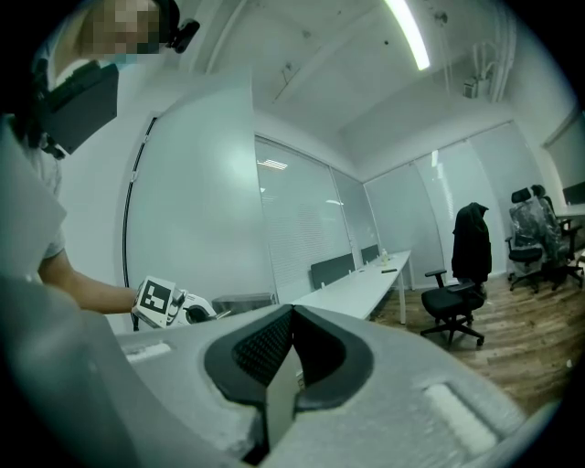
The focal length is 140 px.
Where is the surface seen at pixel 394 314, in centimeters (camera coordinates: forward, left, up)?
(142.4, -131.1, -107.1)

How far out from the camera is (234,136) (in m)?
1.021

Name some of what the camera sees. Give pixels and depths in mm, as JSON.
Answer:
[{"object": "door", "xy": [196, 200], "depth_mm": 760}]

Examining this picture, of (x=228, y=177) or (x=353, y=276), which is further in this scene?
(x=353, y=276)

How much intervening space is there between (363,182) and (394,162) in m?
0.731

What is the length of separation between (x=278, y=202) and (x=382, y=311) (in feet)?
6.618

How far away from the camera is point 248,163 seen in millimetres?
1060

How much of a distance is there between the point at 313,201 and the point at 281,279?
34.63 inches

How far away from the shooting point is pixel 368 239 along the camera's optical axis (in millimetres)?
2125

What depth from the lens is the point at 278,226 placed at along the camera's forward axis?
1.117 m

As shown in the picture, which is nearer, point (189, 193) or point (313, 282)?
point (189, 193)

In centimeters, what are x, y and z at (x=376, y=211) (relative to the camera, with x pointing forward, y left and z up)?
(248.0, -160.9, 43.8)

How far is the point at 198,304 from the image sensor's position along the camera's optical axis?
255mm

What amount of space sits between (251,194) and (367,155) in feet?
8.757

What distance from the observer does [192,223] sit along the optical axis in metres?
0.721

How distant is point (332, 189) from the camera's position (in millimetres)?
1777

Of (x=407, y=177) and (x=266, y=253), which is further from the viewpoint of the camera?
(x=407, y=177)

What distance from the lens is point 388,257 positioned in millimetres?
1913
